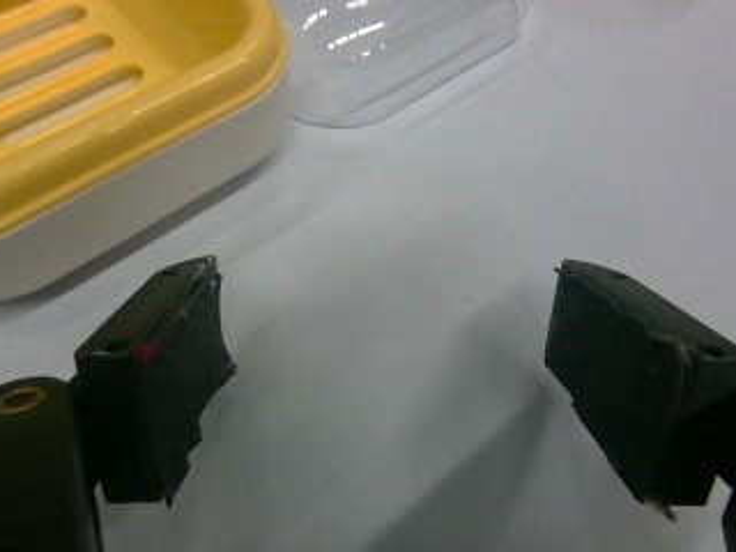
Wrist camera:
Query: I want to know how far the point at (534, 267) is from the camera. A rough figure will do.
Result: 0.12 metres
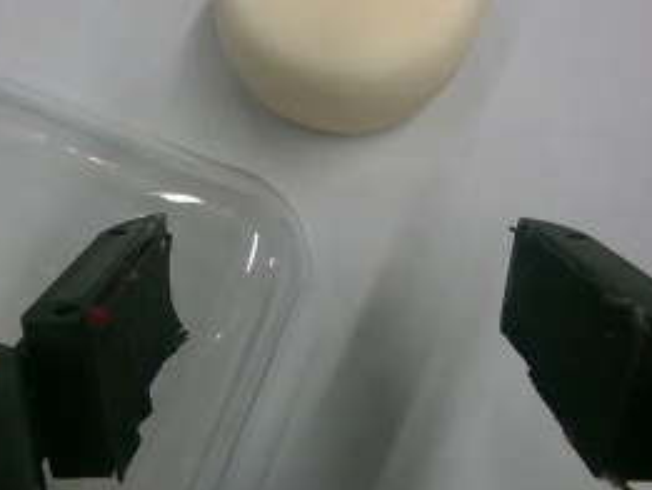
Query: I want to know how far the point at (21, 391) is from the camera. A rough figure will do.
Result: 0.06 metres
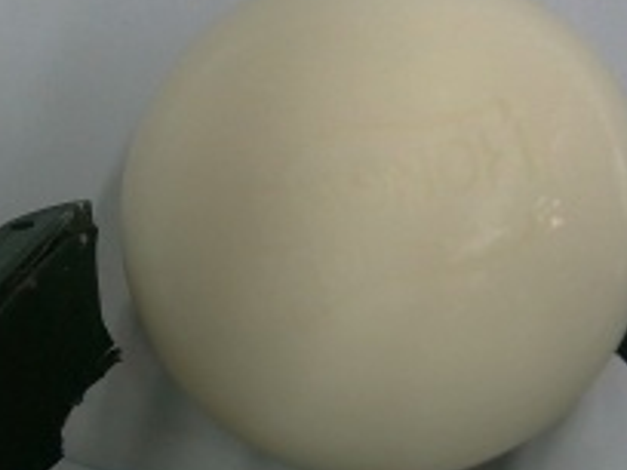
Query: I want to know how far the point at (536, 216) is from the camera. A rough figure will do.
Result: 0.08 metres
